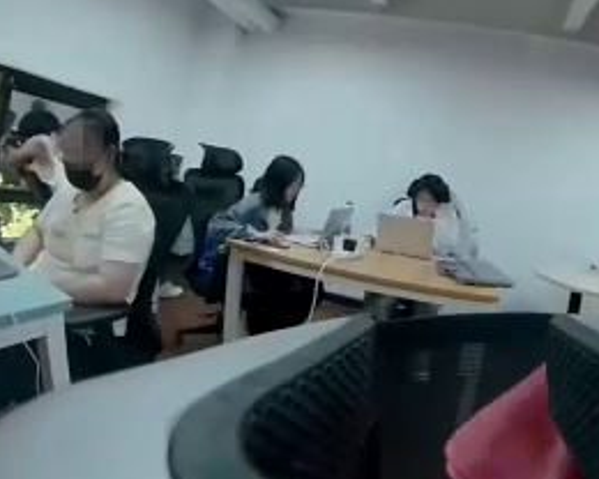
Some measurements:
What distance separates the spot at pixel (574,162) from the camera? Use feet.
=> The spot at pixel (574,162) sits about 6.7 feet away.
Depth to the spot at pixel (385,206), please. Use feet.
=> Depth: 9.2 feet.
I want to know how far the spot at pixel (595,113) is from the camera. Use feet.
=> Depth: 6.2 feet.
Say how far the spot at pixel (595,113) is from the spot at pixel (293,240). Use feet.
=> That's roughly 8.0 feet.
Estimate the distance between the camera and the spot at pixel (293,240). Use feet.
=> About 6.0 feet.
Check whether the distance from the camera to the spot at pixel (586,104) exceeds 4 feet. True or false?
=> true
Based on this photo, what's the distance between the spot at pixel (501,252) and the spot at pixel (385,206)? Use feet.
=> I get 3.3 feet.
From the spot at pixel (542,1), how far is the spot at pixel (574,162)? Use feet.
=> Around 4.7 feet, point to point.
